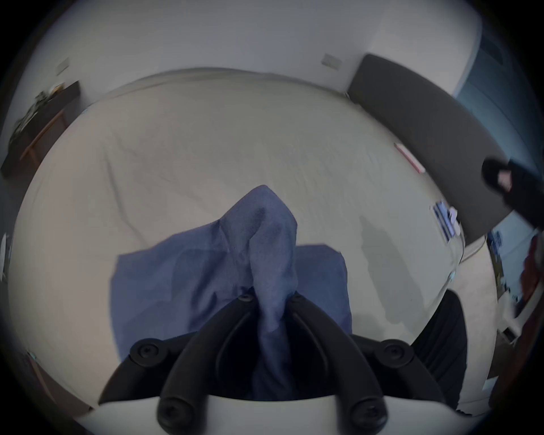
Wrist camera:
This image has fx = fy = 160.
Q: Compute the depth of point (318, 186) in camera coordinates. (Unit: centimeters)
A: I'd estimate 29.6 centimeters.
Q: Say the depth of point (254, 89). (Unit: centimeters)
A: 53.8 centimeters, roughly.
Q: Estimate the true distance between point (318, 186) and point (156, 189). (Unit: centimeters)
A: Roughly 28.7 centimeters.
